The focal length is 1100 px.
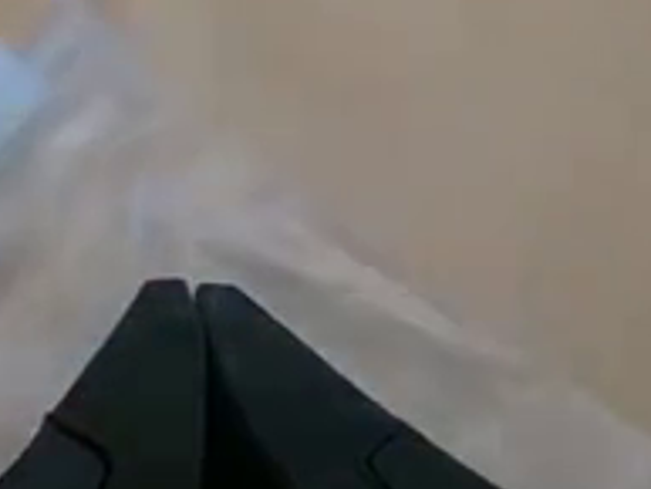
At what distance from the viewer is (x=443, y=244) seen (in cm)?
12.4

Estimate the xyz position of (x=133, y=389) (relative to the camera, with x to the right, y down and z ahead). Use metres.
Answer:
(-0.014, 0.011, 0.081)

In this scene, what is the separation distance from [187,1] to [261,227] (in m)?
0.029

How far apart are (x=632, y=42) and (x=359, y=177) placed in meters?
0.036

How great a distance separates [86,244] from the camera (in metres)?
0.117

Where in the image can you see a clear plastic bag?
(15, 268)

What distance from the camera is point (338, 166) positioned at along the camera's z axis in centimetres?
12.5

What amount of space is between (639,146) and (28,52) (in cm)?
7.0

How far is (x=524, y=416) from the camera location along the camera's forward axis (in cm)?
12.0

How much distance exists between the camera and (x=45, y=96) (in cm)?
12.2

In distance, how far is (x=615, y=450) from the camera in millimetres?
121

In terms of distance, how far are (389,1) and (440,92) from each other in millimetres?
13

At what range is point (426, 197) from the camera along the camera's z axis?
125 mm

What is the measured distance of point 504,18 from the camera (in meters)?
0.133

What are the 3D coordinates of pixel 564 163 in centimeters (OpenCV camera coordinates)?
(2.6, -0.9, 12.9)
